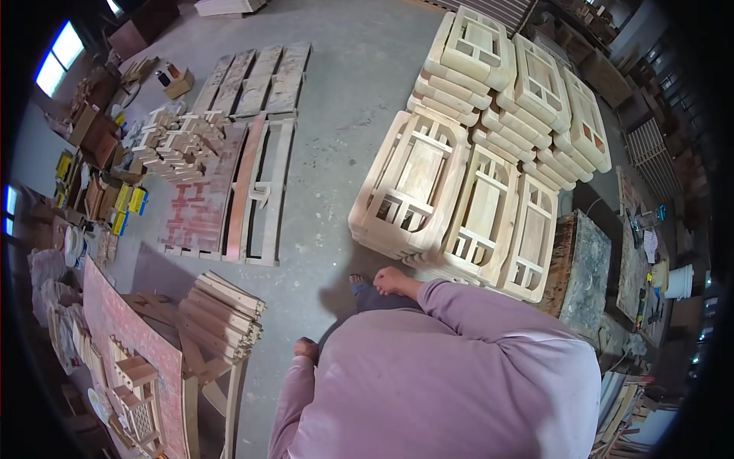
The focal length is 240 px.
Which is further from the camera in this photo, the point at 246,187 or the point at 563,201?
the point at 563,201

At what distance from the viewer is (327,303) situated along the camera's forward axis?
1.253m

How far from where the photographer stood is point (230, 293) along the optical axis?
115.5 centimetres

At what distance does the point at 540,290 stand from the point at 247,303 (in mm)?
1482

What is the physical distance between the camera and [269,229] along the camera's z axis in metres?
1.231

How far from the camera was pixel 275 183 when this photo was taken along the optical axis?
4.243 ft

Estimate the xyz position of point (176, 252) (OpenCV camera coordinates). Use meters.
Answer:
(-1.243, 0.185, 1.153)

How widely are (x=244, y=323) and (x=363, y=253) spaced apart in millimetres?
805

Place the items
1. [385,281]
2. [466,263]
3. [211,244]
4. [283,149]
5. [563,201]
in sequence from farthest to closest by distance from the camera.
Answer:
[563,201] → [283,149] → [211,244] → [466,263] → [385,281]

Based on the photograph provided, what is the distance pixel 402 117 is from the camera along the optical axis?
897mm

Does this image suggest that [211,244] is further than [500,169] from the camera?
Yes

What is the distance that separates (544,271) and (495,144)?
58.0 cm

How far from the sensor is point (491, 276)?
768 mm

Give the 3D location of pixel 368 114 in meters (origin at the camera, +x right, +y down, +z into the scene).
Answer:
(0.014, -0.775, 1.543)

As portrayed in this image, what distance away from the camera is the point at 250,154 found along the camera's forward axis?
130.0 cm

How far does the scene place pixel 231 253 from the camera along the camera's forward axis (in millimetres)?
1186

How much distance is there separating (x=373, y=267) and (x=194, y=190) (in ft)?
4.142

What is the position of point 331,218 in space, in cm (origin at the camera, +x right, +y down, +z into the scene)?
(-20.7, -3.2, 138.8)

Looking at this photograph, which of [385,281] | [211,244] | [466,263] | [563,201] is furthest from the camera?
[563,201]

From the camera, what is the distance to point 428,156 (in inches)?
31.85

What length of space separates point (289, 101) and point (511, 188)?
4.669 ft

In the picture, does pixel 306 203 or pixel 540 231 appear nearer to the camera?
pixel 540 231

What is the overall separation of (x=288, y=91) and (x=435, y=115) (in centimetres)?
110.2
